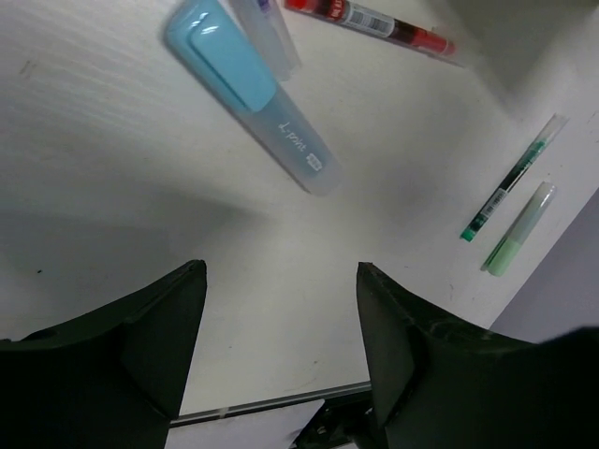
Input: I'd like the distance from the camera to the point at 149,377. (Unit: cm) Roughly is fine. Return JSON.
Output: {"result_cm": 9}
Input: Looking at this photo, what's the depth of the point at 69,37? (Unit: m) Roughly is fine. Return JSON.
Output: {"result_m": 0.12}
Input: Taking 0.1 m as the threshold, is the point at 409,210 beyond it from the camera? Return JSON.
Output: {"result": true}
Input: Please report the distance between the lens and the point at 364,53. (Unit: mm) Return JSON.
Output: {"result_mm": 190}
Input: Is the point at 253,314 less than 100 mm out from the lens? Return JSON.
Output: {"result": false}
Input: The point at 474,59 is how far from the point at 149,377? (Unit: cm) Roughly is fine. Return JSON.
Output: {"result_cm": 26}
